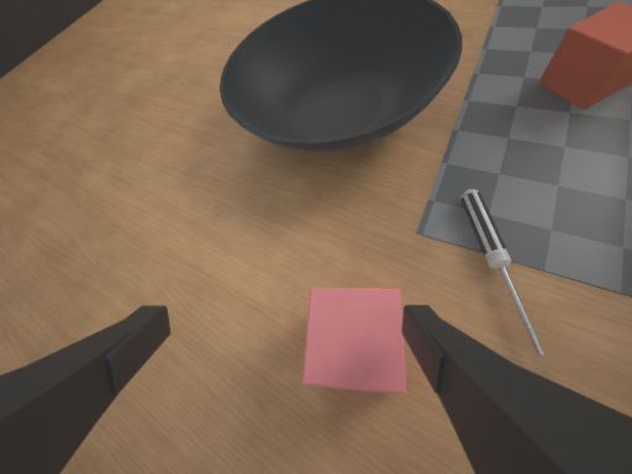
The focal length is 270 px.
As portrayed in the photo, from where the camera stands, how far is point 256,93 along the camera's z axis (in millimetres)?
258

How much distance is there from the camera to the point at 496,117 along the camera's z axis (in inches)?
8.66

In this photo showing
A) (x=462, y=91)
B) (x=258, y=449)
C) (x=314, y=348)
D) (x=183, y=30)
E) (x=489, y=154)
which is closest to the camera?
(x=314, y=348)

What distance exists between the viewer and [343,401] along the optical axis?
0.155m

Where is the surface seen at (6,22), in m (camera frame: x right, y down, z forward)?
(-0.500, -0.346, 0.440)

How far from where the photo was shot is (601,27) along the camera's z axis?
184 mm

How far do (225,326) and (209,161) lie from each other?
16.2 centimetres

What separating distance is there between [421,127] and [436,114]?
0.064 feet

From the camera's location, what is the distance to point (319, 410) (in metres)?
0.156

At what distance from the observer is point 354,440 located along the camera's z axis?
14.6 centimetres

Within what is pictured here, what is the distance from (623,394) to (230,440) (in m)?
0.206

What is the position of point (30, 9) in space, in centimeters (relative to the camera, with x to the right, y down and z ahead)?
(-47.8, -38.1, 45.5)

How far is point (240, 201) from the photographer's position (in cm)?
23.5

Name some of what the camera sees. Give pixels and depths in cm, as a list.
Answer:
- cube (354,340): 12.6 cm
- block (593,58): 18.7 cm
- screwdriver (494,249): 16.3 cm
- bowl (340,72): 27.9 cm

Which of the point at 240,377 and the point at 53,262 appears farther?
the point at 53,262

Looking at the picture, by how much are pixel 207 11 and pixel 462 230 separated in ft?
1.594

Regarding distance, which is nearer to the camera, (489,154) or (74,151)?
(489,154)

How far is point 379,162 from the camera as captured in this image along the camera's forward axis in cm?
22.5
